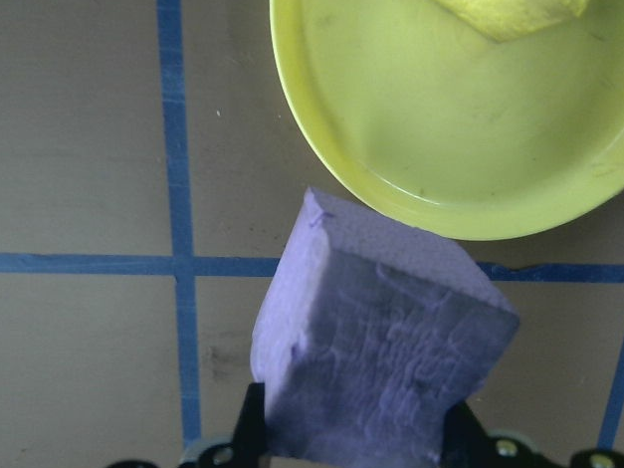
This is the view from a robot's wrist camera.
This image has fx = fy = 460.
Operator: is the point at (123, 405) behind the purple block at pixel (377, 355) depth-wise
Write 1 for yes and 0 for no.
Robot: 1
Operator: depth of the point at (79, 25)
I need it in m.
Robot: 0.195 metres
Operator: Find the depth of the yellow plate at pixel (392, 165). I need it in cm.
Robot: 21.1 centimetres
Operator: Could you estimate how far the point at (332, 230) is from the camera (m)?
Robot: 0.117 metres
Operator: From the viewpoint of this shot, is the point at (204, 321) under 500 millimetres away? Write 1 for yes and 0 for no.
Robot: 1
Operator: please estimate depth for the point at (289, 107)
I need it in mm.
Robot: 208 millimetres
